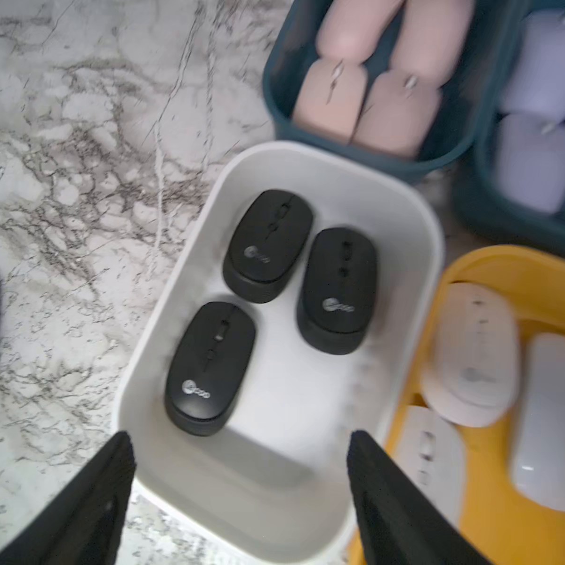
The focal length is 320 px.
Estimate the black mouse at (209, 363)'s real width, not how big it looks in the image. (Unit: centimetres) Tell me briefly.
The black mouse at (209, 363) measures 5.5 centimetres across.
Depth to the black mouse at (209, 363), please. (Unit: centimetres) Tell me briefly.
The black mouse at (209, 363) appears at a camera distance of 24.1 centimetres.
